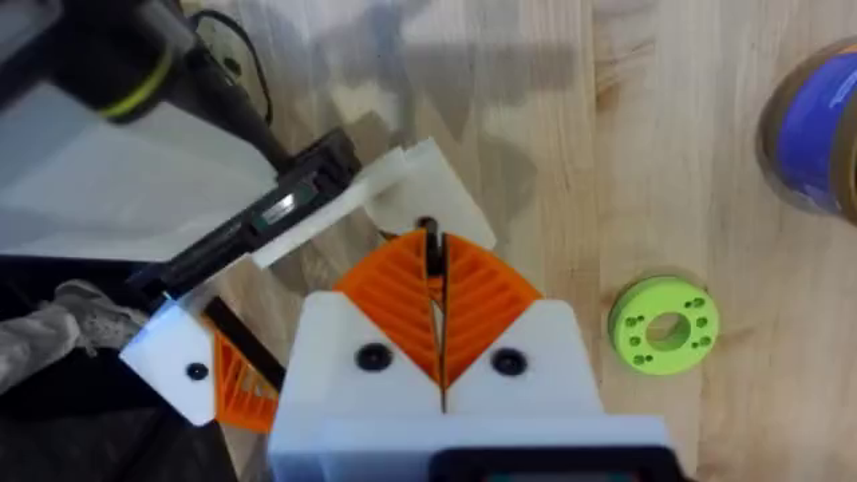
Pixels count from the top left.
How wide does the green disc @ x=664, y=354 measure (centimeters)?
9.0 cm

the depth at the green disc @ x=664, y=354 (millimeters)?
416 mm

